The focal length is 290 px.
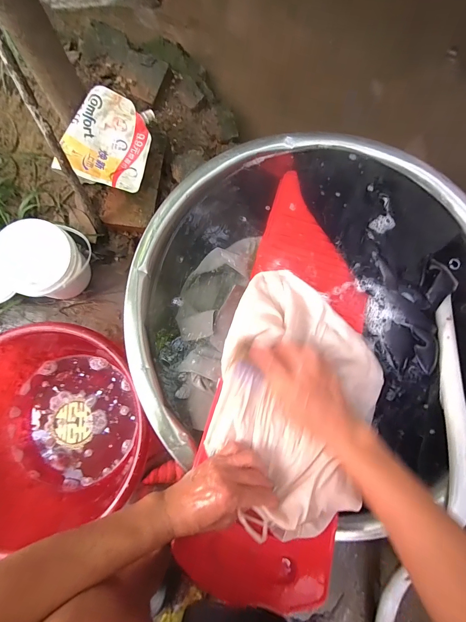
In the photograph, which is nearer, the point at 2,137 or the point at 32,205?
the point at 32,205

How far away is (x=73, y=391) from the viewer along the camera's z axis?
1.957ft

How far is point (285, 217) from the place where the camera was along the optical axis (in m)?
0.521

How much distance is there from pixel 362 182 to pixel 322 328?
0.934 ft

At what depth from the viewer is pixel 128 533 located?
31.6 cm

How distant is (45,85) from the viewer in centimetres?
53.6

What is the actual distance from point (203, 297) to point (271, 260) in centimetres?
14.3

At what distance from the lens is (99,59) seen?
2.266 feet

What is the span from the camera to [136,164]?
1.987ft

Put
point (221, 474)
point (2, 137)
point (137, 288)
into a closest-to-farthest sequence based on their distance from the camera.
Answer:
point (221, 474), point (137, 288), point (2, 137)

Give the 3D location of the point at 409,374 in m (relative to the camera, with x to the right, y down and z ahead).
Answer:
(0.285, 0.102, 0.474)

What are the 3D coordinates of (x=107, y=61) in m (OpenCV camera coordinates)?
(-0.296, -0.588, 0.691)

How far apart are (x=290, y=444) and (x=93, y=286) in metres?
0.488

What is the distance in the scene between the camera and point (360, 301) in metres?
0.494

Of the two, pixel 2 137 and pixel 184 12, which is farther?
pixel 184 12

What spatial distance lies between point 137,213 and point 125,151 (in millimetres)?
123

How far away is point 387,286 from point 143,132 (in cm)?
55.7

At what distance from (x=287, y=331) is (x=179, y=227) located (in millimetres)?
258

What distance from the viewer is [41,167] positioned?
0.633 meters

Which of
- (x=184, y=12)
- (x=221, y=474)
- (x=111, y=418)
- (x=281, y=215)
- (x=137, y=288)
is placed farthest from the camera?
(x=184, y=12)

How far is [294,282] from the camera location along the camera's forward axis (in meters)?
0.488

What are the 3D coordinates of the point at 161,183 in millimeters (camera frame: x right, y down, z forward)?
(-160, -285, 658)
